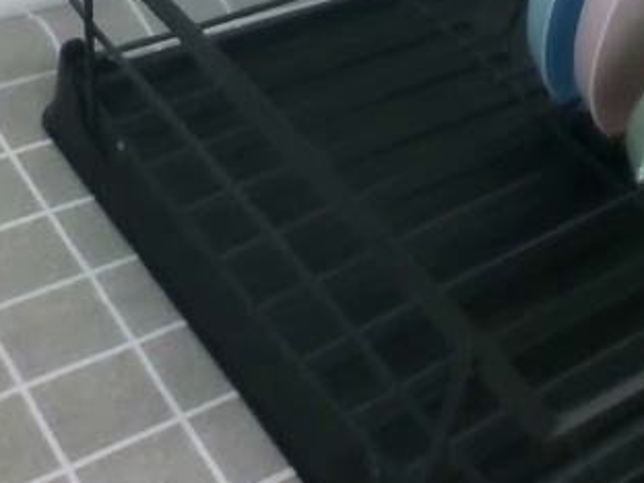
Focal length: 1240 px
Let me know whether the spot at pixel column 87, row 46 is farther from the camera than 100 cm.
no
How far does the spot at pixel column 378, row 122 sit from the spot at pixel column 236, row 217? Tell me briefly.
Roughly 9.4 cm.
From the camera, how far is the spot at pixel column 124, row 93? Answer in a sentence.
It's about 56.3 cm away.
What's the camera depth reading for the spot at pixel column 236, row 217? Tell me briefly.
53.5 cm, roughly.
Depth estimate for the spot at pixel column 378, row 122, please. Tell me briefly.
Looks like 58.7 cm.
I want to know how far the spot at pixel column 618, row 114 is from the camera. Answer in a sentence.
The spot at pixel column 618, row 114 sits about 57.4 cm away.
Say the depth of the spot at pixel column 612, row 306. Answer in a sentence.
That's 53.3 cm.
